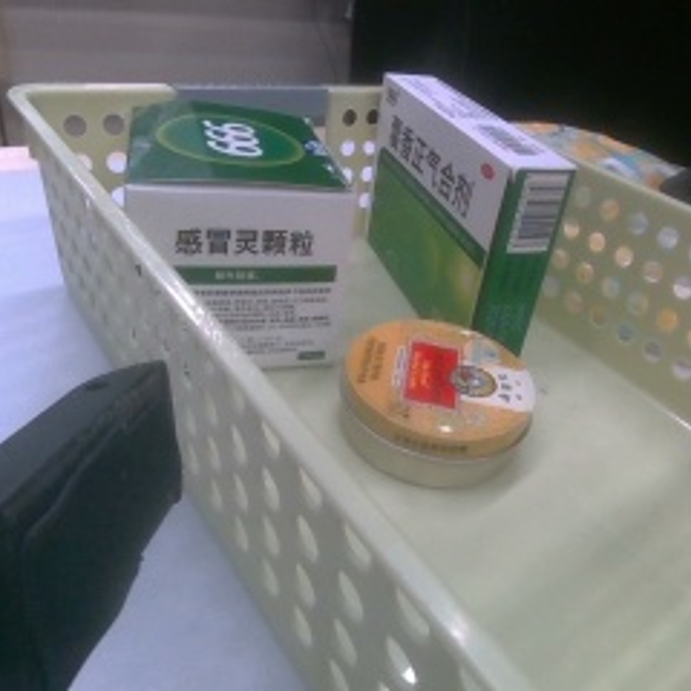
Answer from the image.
The round tin seen at (x=436, y=387) — how wide is it in reality? (Unit: cm) Round it. Format: JSON
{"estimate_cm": 7}
how far the pale green perforated basket seen at (x=588, y=574) from the round tin seen at (x=436, y=387)
(Unit: cm) Round it. Format: JSON
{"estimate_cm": 8}
